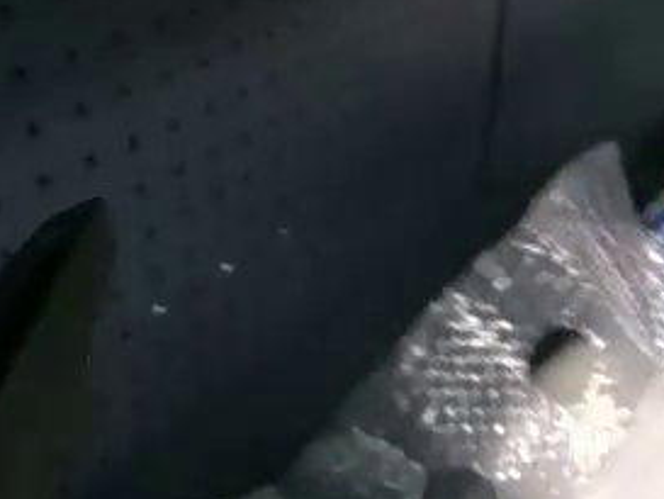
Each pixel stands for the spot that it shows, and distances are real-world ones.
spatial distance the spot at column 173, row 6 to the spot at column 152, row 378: 19 centimetres
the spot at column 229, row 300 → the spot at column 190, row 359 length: 4 centimetres
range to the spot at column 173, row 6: 40 centimetres
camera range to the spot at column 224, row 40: 43 centimetres
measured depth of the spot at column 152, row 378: 44 centimetres
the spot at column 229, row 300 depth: 47 centimetres
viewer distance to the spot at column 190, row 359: 45 centimetres
